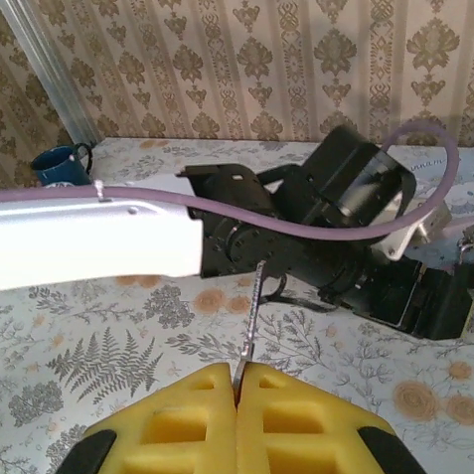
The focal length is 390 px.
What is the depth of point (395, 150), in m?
0.662
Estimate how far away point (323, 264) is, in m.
0.304
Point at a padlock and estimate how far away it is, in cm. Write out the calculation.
Location: (470, 273)
Edge pixels: (471, 242), (471, 288)
Size in pixels = 288 - 242 = 46 px
True size ≈ 5.1 cm
Distance from the camera = focal length × true size / size in pixels = 390 × 5.1 / 46 = 43.2 cm
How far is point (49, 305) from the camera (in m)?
0.575
